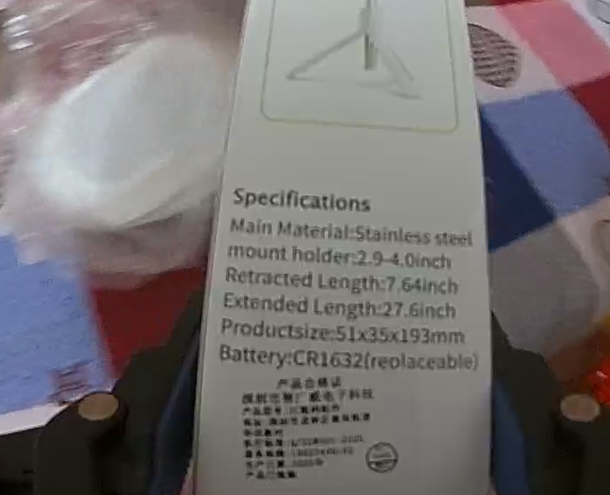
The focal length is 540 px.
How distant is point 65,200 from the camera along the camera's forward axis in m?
0.216

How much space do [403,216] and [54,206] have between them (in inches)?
7.01

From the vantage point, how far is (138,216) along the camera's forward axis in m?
0.206

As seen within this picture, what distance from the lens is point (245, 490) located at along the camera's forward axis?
0.084 m

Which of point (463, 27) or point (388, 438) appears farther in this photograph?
point (463, 27)

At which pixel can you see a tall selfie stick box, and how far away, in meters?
(356, 128), 0.104 meters

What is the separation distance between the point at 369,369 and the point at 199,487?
36mm

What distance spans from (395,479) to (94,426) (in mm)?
49

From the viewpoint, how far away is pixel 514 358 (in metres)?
0.094

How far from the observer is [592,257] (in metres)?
0.250

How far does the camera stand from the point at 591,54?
0.321 metres

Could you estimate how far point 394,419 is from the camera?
3.49 inches

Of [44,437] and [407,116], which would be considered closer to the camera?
[44,437]

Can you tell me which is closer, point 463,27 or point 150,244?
point 463,27

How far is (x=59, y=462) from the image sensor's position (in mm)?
69

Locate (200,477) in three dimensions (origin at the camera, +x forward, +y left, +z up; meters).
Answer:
(0.085, 0.018, -0.039)

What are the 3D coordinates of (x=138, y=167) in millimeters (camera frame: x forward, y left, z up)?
(213, 69, 31)

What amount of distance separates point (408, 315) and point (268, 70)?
0.057 metres

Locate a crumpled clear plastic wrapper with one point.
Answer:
[120, 128]
